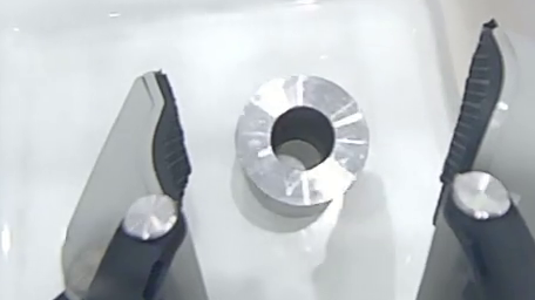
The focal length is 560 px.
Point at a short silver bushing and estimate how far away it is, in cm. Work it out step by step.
Pixel: (302, 133)
Endpoints: (263, 84), (337, 195)
Size in the image = √((337 - 263)² + (195 - 84)²) = 133 px
Physical size ≈ 3.9 cm
Depth = focal length × physical size / size in the image = 560 × 3.9 / 133 = 16.4 cm
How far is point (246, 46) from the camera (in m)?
0.221
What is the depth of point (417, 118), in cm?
21.8
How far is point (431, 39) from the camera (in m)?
0.228
